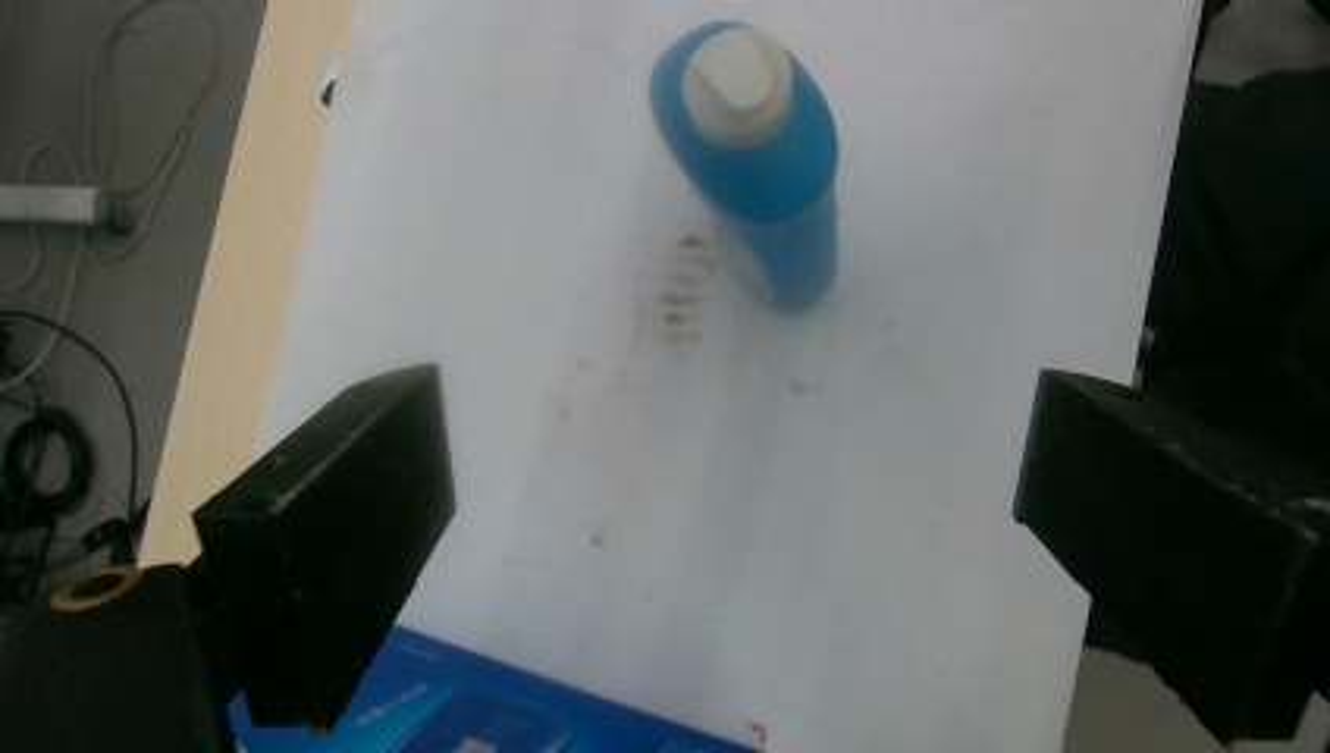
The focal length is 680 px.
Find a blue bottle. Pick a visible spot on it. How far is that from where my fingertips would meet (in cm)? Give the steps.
Where the fingertips would meet: at (723, 422), depth ≈ 11.4 cm
Blue bottle: at (741, 111), depth ≈ 19.4 cm
Ahead = object depth - fingertip depth = 19.4 - 11.4 = 8.0 cm
Right of the fingertips ≈ 1.2 cm
Down from the fingertips ≈ -8.3 cm
Total distance = √(ahead² + right² + down²) = √(8.0² + 1.2² + (-8.3)²) = 11.6 cm
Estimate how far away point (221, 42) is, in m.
1.327
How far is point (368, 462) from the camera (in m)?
0.078
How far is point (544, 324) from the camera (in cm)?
41.2
